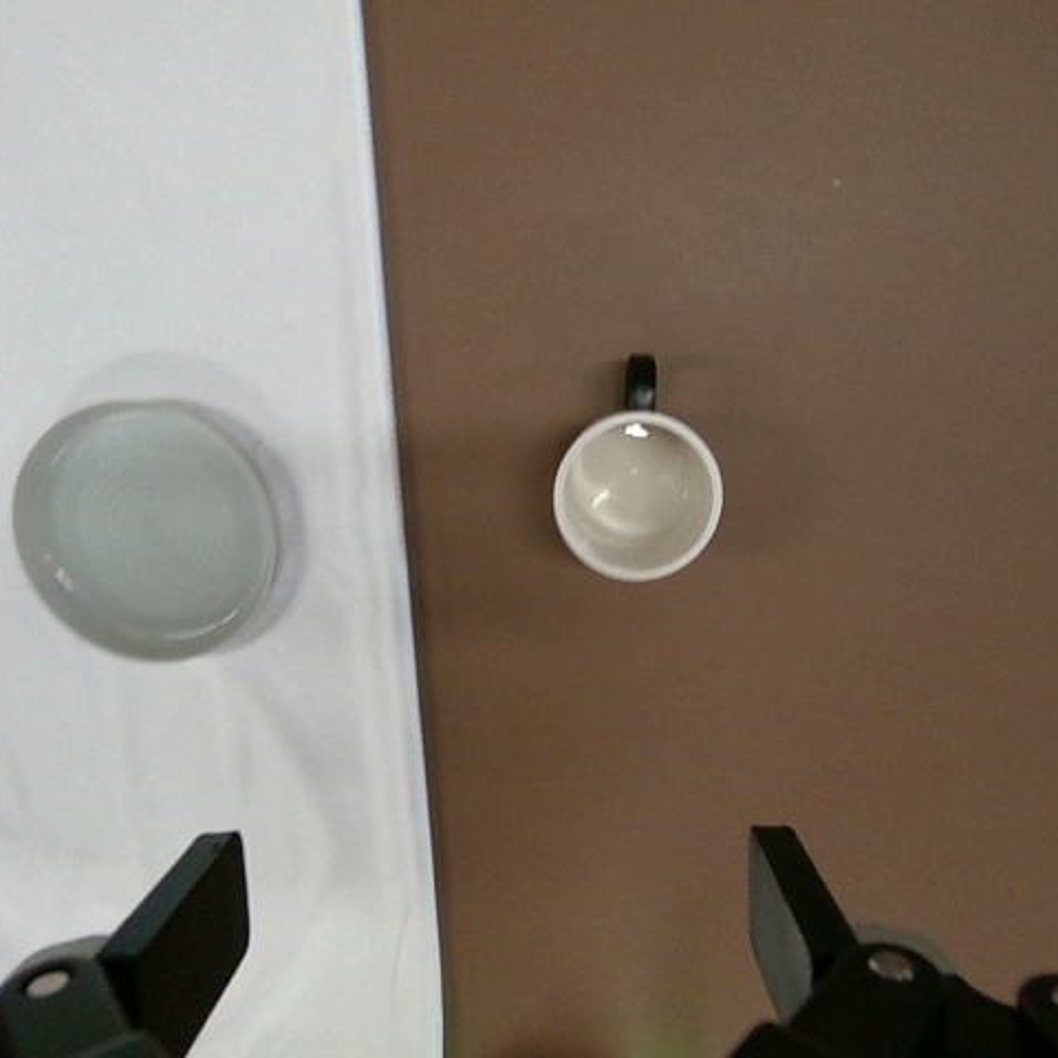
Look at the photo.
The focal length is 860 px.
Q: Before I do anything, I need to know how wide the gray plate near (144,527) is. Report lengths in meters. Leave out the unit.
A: 0.190
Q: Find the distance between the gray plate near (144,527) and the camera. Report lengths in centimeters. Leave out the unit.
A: 59.4
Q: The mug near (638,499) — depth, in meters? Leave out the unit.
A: 0.567
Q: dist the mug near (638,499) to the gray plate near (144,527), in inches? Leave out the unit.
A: 13.5
